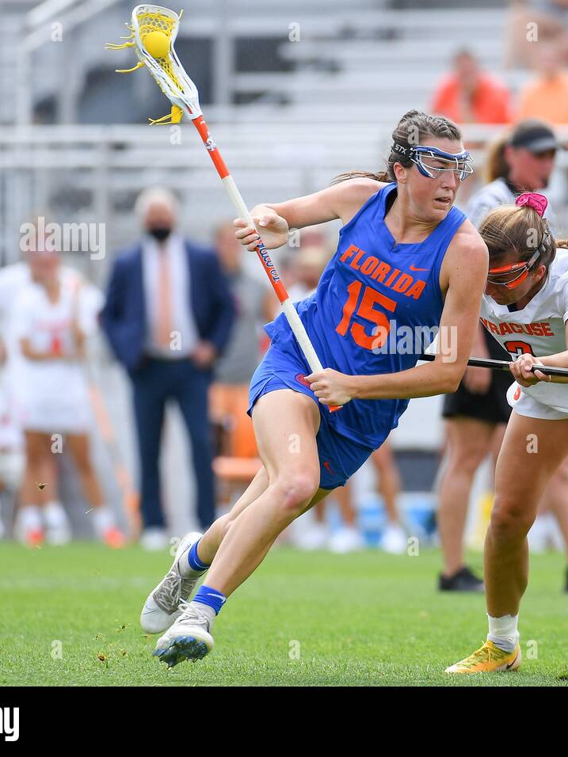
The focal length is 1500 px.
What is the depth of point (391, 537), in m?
13.336
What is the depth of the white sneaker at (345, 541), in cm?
1377.3
